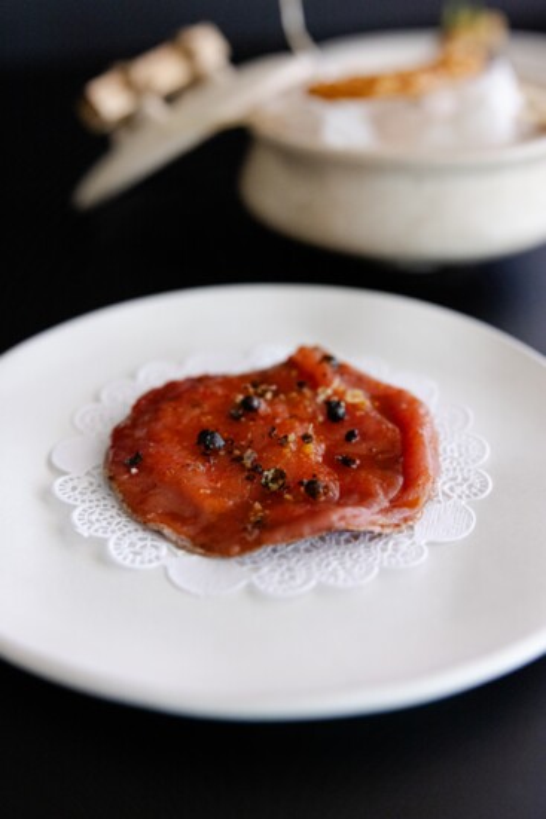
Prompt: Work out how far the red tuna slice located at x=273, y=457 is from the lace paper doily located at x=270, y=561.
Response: 3.8 centimetres

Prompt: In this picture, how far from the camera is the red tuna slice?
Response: 42.5 centimetres

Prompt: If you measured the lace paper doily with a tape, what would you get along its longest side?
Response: 11.2 centimetres

